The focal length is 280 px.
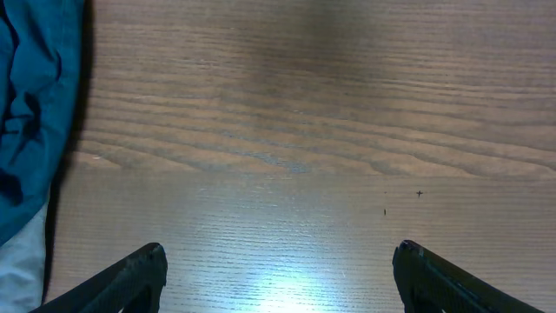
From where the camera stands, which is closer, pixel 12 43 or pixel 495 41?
pixel 12 43

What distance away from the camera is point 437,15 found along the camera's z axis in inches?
10.88

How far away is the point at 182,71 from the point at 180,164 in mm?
90

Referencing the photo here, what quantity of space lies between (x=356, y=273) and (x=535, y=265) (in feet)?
0.576

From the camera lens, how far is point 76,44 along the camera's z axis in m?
0.247

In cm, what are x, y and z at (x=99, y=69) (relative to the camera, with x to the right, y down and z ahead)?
(-17.5, -8.4, 27.0)

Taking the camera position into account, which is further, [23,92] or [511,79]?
[511,79]

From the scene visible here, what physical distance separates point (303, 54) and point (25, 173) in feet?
0.880

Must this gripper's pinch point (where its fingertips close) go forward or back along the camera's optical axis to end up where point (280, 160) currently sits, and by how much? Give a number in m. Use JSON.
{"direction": "forward", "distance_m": 0.176}

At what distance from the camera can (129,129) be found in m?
0.269

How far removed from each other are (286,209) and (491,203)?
0.201 m

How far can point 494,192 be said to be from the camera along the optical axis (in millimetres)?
273

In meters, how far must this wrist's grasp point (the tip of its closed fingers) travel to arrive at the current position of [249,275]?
0.192

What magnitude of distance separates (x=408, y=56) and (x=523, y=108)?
0.410 feet

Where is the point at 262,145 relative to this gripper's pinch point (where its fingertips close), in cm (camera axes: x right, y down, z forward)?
(-1.6, -4.5, 17.6)

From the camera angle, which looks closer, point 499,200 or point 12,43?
point 12,43

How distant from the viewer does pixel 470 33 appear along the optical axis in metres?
0.276

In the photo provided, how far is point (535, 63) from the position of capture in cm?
27.7

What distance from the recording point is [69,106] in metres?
0.245

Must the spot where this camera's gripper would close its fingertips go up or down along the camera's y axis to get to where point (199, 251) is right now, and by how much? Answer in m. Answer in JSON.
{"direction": "down", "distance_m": 0.056}

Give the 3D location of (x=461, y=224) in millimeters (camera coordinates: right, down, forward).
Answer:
(176, 66, 272)

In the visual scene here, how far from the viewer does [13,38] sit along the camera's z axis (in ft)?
0.791

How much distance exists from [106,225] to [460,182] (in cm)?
34.4

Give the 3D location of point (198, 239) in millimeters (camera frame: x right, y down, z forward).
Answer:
(-78, 79, 269)

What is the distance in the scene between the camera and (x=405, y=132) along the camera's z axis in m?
0.273
